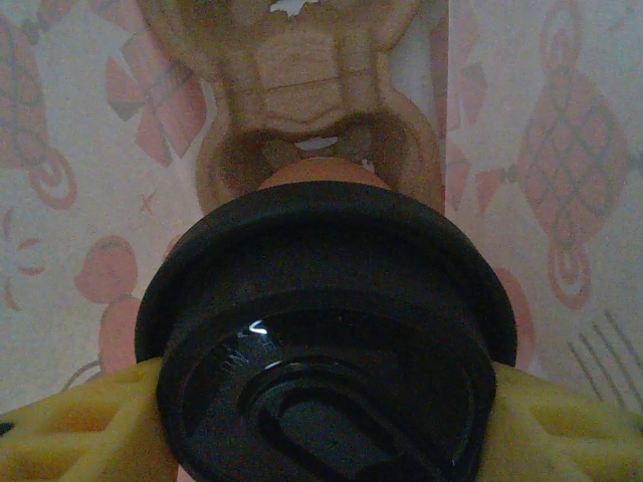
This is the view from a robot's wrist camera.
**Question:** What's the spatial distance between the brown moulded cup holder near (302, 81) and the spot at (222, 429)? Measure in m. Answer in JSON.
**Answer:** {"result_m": 0.127}

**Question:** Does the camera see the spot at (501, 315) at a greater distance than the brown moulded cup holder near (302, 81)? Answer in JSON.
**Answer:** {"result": false}

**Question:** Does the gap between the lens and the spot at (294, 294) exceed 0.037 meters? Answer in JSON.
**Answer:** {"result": true}

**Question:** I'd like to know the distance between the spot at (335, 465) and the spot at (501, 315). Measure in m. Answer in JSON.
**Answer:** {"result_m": 0.047}

